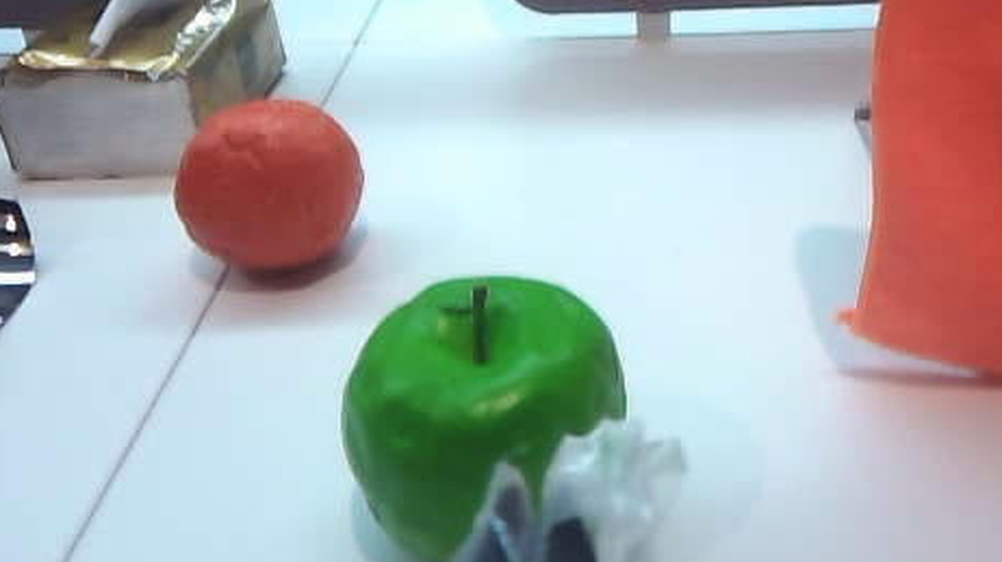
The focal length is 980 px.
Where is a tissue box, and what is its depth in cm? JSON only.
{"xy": [118, 113], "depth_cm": 48.9}
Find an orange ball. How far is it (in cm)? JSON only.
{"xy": [267, 194], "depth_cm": 38.8}
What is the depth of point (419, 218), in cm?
46.3
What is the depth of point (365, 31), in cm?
69.1
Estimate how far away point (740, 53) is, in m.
0.643
